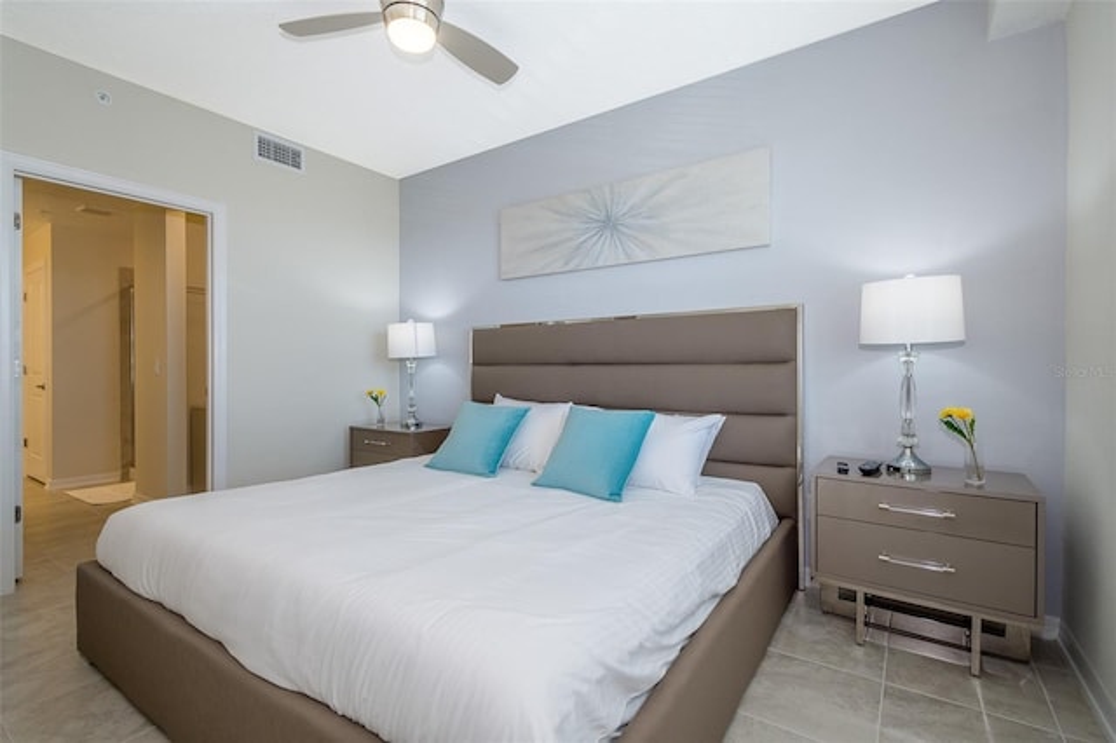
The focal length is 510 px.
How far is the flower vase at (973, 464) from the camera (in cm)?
195.9
